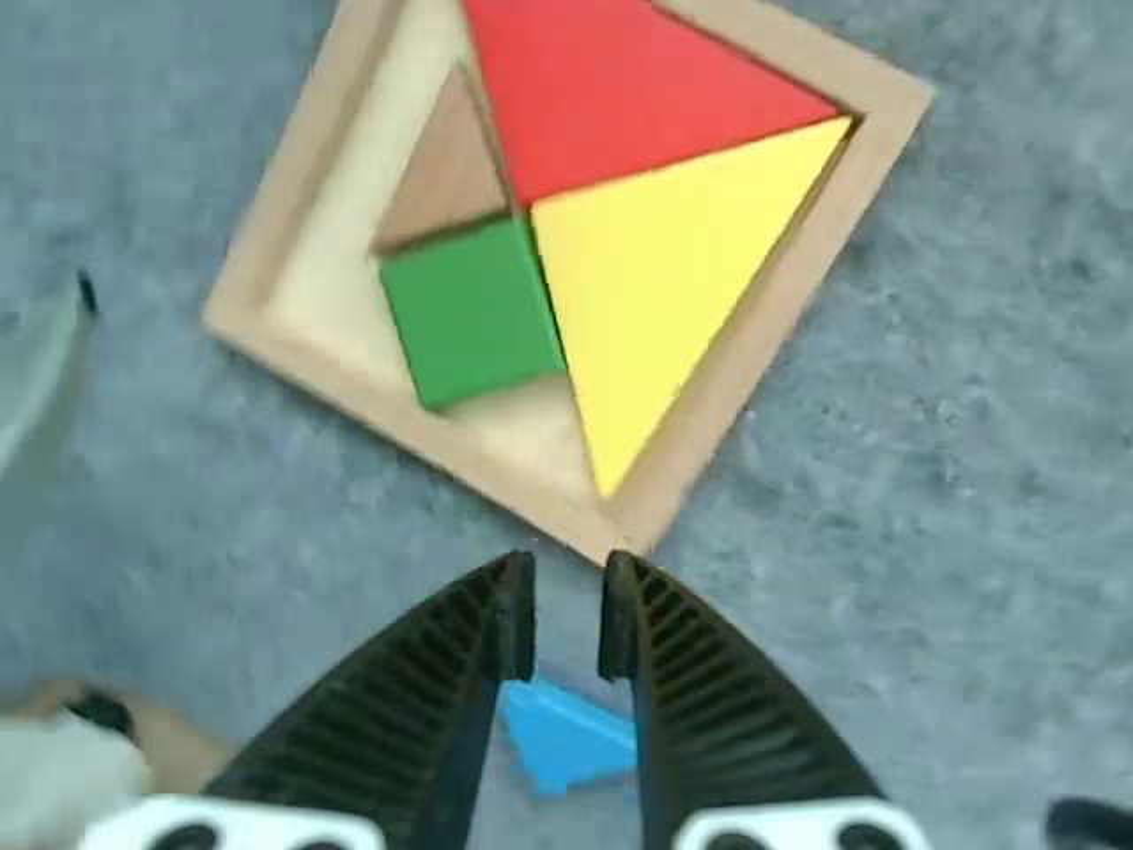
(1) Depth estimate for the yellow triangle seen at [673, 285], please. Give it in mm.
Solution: It's about 167 millimetres away.
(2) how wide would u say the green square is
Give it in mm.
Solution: Maybe 34 millimetres.
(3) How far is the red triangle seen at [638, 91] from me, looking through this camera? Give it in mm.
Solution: Maybe 163 millimetres.
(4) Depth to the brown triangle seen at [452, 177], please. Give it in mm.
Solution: It's roughly 173 millimetres from the lens.
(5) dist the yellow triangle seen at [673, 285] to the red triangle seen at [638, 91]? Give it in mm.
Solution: About 40 millimetres apart.
